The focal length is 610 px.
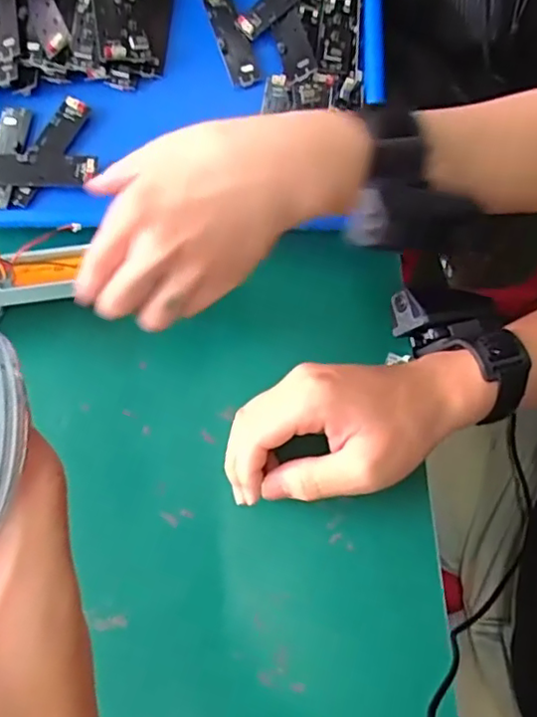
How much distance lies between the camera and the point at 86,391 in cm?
40.1

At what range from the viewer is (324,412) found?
323mm

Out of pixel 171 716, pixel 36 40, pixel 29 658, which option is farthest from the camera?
pixel 36 40

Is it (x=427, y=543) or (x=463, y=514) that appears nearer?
(x=427, y=543)

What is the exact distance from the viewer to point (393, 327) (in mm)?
401

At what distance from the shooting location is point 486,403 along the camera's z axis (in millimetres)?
351

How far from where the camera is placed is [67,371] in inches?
15.92

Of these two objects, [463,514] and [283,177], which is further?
[463,514]

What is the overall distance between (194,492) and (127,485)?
0.043m

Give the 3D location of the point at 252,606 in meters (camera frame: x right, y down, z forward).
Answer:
(-0.010, 0.150, 0.371)

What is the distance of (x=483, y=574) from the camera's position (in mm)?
544

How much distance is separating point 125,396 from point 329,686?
0.707ft

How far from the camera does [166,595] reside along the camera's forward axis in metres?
0.371

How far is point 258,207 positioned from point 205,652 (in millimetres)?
259

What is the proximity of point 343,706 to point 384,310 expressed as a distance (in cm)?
24.0

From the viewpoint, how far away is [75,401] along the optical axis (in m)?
0.399

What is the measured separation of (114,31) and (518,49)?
1.070ft

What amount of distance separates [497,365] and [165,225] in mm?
202

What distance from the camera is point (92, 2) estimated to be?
0.457 meters

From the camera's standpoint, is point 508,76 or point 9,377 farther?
point 508,76

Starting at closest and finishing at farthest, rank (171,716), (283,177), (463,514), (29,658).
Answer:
1. (29,658)
2. (283,177)
3. (171,716)
4. (463,514)

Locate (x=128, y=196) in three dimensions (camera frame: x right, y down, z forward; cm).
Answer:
(-7.5, -8.7, 32.3)

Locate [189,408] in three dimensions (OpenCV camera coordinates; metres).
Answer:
(-0.052, 0.033, 0.399)
